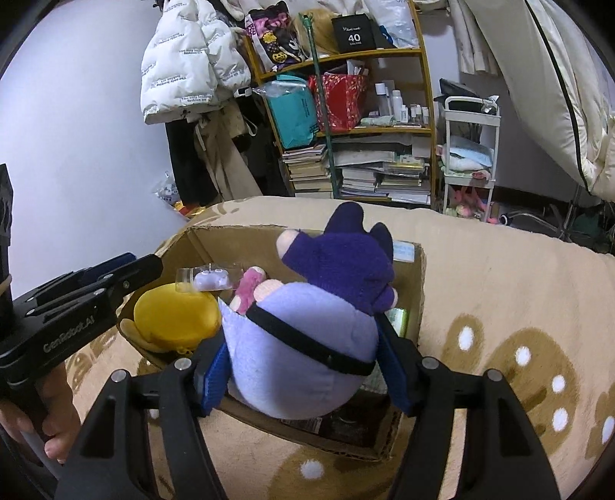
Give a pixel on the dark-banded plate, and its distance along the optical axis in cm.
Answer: no dark-banded plate in this image
